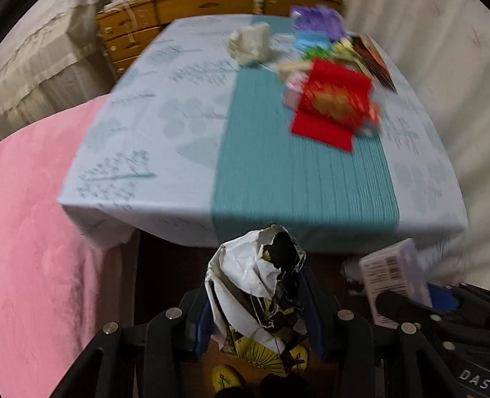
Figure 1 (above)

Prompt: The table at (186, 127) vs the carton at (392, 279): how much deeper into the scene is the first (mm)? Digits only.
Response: 166

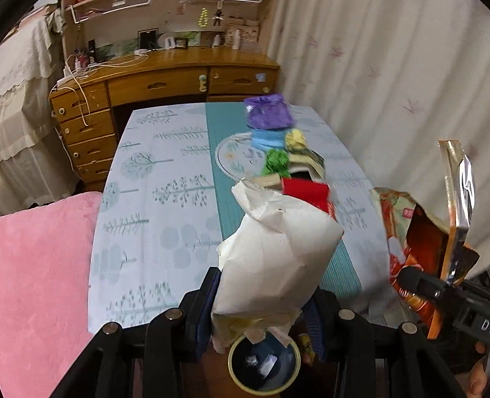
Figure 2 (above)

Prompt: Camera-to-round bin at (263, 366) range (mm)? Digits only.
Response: 710

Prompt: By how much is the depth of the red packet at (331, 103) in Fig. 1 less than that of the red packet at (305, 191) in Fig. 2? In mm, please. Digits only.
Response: 124

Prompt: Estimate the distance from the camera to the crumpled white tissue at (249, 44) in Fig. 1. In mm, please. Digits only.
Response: 313

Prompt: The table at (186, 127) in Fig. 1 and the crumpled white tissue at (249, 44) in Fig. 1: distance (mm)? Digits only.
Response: 198

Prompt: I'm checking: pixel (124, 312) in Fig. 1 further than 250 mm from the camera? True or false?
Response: True

